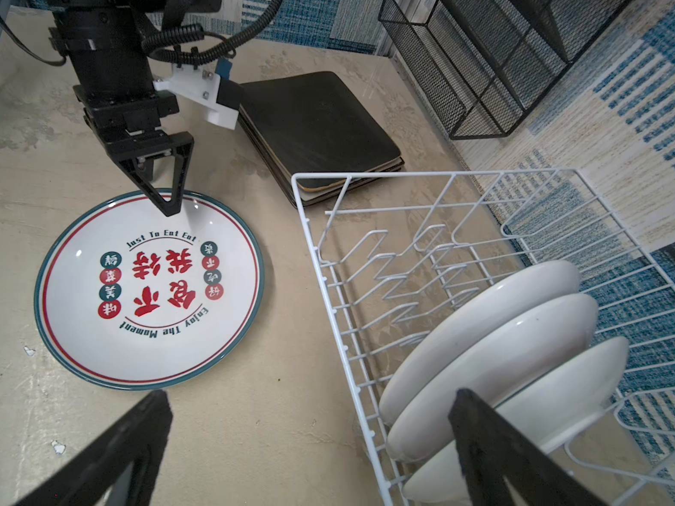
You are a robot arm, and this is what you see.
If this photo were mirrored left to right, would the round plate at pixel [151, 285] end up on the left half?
no
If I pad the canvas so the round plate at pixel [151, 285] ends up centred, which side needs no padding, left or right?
right
